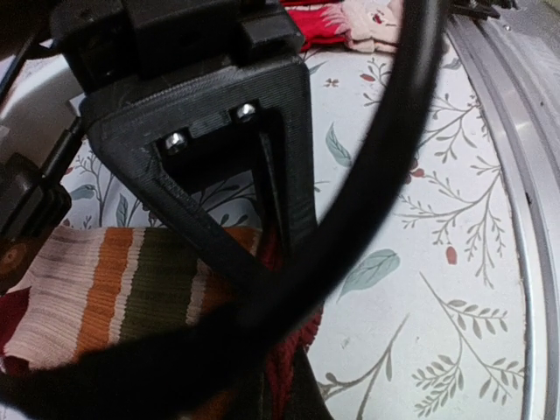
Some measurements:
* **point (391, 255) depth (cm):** 11.9
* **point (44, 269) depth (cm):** 13.3
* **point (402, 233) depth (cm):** 12.3
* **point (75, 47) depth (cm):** 5.1
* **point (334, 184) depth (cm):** 14.2
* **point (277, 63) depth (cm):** 7.6
